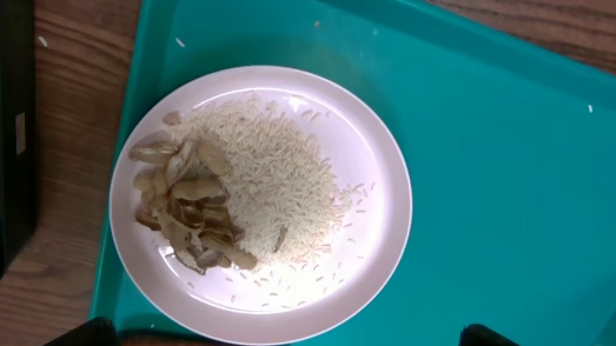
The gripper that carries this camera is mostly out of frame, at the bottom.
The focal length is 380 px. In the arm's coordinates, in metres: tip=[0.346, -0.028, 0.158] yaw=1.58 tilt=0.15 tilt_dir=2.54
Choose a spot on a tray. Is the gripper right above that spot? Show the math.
Tray: pixel (530, 135)
Spot straight below the gripper: (267, 180)
Gap right in the image ≈ 0.175 m
Gap up in the image ≈ 0.024 m
Image right, in the arm's axes = (cos(yaw), sin(yaw)) = (cos(1.58), sin(1.58)) = (-0.009, 1.000)
Image up, in the arm's axes = (-sin(yaw), cos(yaw)) = (-1.000, -0.009)
Move = gap right × image right + gap up × image up = 0.175 × (-0.009, 1.000) + 0.024 × (-1.000, -0.009) = (-0.026, 0.175) m
New position = tip + move = (0.346, -0.028) + (-0.026, 0.175) = (0.320, 0.147) m
Length of the move = √((-0.026)² + 0.175²) = 0.177 m
Lined up (within 0.02 m)? 0.177 ≥ 0.02, so no
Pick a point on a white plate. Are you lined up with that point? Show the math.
White plate: pixel (219, 306)
Spot straight below the gripper: (267, 180)
Gap right in the image ≈ -0.035 m
Gap up in the image ≈ -0.098 m
Image right, in the arm's axes = (cos(yaw), sin(yaw)) = (cos(1.58), sin(1.58)) = (-0.009, 1.000)
Image up, in the arm's axes = (-sin(yaw), cos(yaw)) = (-1.000, -0.009)
Move = gap right × image right + gap up × image up = -0.035 × (-0.009, 1.000) + (-0.098) × (-1.000, -0.009) = (0.098, -0.034) m
New position = tip + move = (0.346, -0.028) + (0.098, -0.034) = (0.444, -0.062) m
Length of the move = √(0.098² + (-0.034)²) = 0.104 m
Lined up (within 0.02 m)? 0.104 ≥ 0.02, so no
